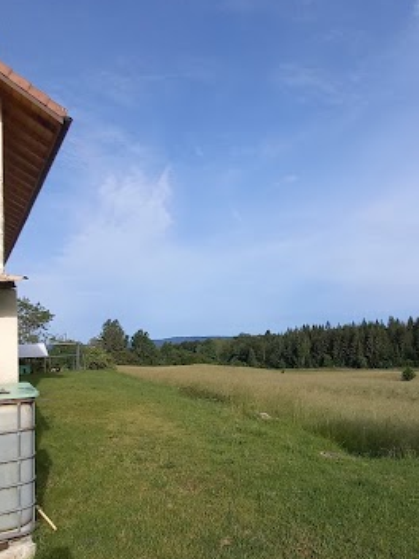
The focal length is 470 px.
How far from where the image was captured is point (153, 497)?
5.93 meters

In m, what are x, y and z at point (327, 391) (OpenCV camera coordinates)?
(6.56, 6.29, 24.86)

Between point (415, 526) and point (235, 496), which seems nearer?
point (415, 526)

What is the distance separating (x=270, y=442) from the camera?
9.68 m

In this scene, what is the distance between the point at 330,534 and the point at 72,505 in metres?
3.11

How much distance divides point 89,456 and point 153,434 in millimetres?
2233

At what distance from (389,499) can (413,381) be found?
35.8 meters

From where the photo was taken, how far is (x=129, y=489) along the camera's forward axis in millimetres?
6230

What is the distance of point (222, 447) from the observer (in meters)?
8.85

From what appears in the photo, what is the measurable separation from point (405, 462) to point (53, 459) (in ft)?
20.8

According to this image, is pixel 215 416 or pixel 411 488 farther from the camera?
pixel 215 416

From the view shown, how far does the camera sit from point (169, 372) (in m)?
38.7

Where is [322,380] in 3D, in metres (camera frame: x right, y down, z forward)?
(9.29, 8.37, 36.75)

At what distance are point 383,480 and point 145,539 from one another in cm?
401

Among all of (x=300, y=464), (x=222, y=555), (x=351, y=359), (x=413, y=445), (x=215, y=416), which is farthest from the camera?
(x=351, y=359)

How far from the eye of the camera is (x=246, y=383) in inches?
1000

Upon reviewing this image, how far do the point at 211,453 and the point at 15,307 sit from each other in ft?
15.5

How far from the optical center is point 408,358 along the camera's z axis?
234 ft

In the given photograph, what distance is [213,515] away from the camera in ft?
17.5

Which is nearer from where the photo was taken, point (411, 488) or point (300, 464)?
point (411, 488)

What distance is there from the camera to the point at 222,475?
6961 mm

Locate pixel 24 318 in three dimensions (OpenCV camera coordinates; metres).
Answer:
(-12.34, 2.84, 31.89)

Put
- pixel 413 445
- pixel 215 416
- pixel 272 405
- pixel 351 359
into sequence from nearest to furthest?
pixel 413 445
pixel 215 416
pixel 272 405
pixel 351 359
